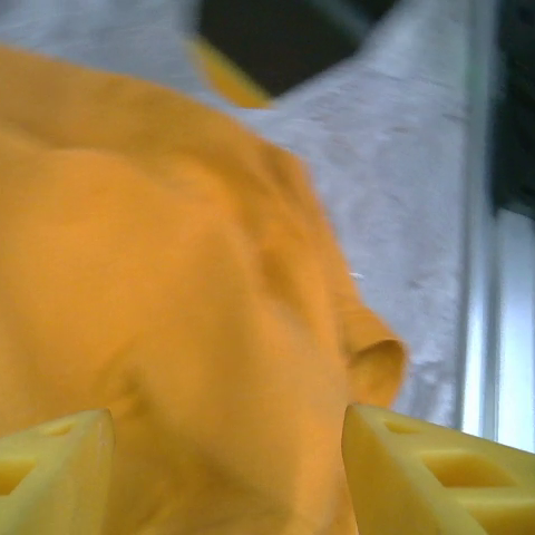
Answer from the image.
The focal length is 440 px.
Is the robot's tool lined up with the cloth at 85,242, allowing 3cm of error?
no
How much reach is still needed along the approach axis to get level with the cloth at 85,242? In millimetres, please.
96
